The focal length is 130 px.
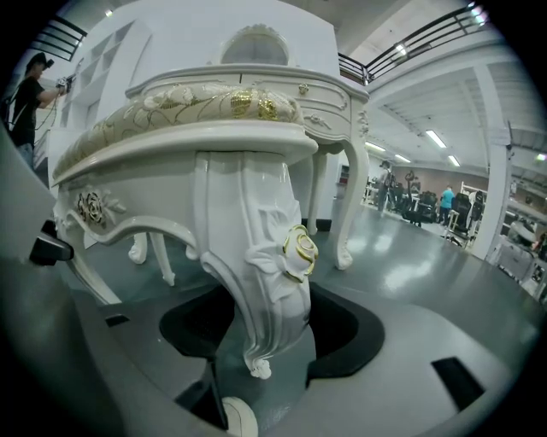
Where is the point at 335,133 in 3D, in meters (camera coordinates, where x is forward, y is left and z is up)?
(0.347, -0.200, 0.272)

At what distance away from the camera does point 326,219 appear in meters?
0.82

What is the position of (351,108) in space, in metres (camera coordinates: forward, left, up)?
(0.317, -0.265, 0.370)

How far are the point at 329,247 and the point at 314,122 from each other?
547 mm

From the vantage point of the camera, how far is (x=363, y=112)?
0.32 meters

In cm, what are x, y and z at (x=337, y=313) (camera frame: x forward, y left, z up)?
(5.3, -3.3, -4.9)

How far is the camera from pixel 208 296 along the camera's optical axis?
0.06 meters

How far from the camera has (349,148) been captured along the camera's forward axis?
1.237 ft

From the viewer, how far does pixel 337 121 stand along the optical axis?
1.095 ft

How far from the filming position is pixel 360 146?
35.5 centimetres

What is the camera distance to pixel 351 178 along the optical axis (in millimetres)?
406

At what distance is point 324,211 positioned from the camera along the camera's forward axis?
2.775 ft

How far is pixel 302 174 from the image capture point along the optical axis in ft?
2.31
